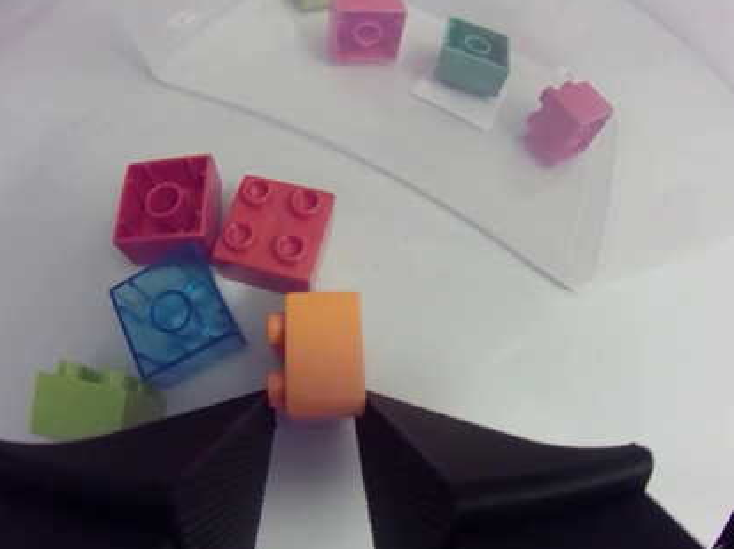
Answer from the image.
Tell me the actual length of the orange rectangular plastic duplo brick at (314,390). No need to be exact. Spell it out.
Thirty-one millimetres

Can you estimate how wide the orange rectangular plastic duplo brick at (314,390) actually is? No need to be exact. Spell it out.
Twenty millimetres

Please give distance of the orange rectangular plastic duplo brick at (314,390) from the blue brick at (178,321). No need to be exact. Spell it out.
Forty-six millimetres

